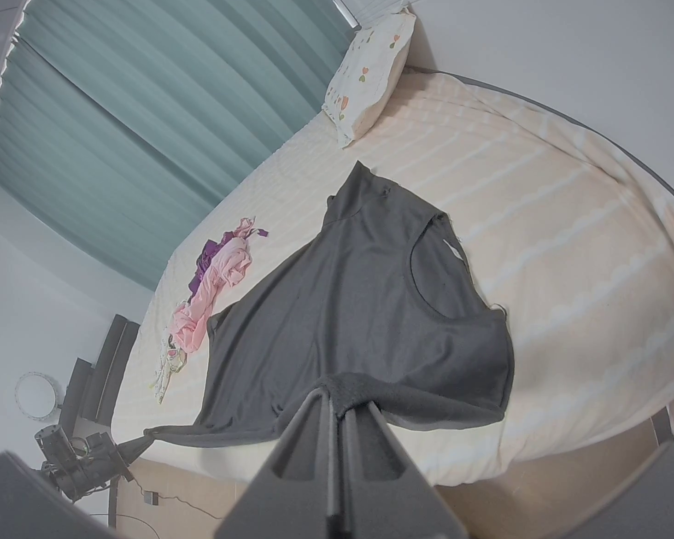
Between point [407, 242] and point [259, 291], the object deeper in the scene is point [259, 291].
Looking through the camera, point [511, 132] is about 33 cm away.
Measured from the camera, point [186, 386] is 55 cm away.
Weighing point [237, 110] against point [412, 157] for camera distance, the nearer is point [412, 157].
Relative to the camera, point [243, 407] sits at a depth of 38 cm.
A straight line from point [407, 242] to point [237, 110] would be 160 cm long.
